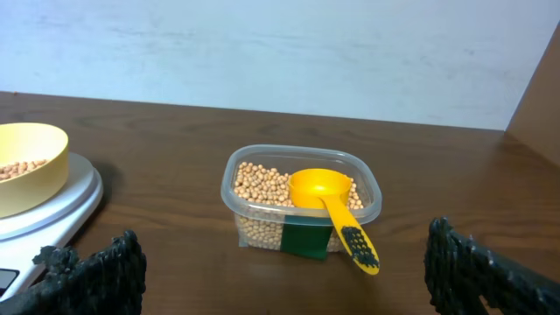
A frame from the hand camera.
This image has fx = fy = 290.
Input: I need to know whether the white scale at (44, 227) is less than 20 centimeters from the hand's fingertips.
A: No
B: Yes
Output: A
Input: fingers to the yellow scoop at (319, 186) how far
A: 32 centimeters
B: 23 centimeters
C: 46 centimeters
D: 65 centimeters
Output: B
Input: The pale yellow bowl at (31, 141): left or right of the hand?
A: left
B: right
Output: A
Input: Suppose you drive the end effector forward by 13 centimeters. Would you still come up short of the pale yellow bowl at (31, 141)?
A: No
B: Yes
Output: B
